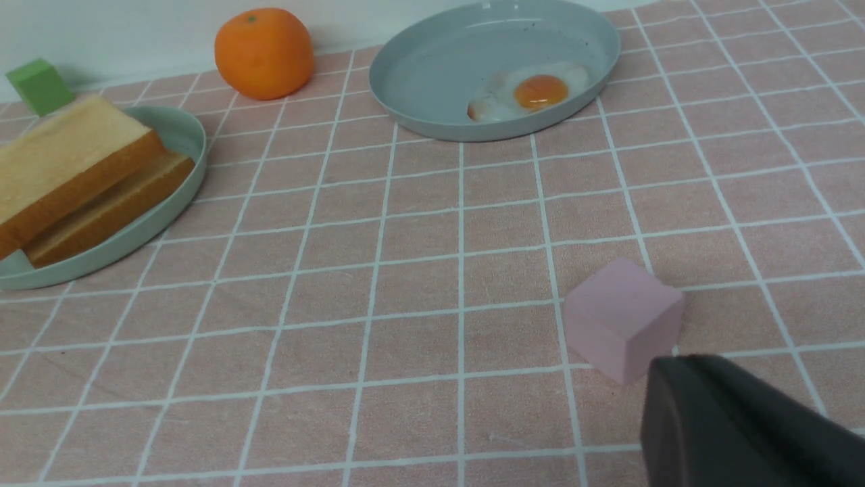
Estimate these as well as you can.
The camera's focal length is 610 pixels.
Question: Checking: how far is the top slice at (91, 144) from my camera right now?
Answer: Its depth is about 39.8 cm.

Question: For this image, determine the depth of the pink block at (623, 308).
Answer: Around 25.0 cm.

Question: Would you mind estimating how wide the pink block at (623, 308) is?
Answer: It measures about 4.9 cm.

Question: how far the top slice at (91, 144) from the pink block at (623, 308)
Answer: I'd say 34.8 cm.

